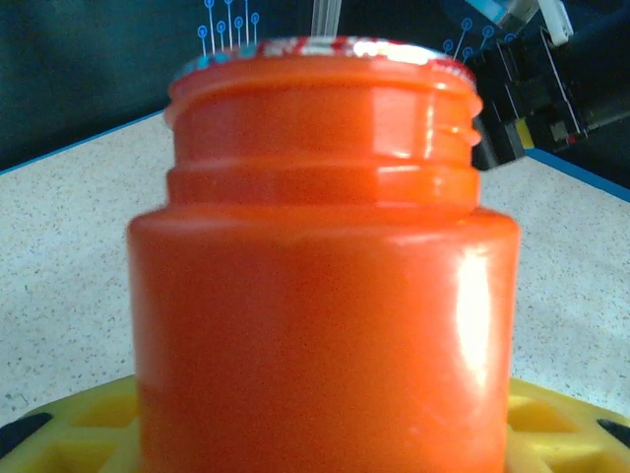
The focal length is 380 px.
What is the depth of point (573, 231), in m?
0.486
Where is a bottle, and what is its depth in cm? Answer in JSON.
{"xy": [325, 295], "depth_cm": 4.3}
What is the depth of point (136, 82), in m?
0.549
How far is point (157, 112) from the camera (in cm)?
58.2
